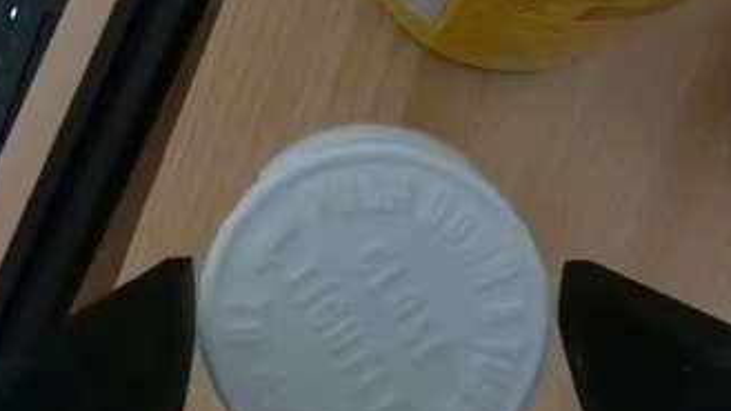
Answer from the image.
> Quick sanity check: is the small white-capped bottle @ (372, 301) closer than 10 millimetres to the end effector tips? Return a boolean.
false
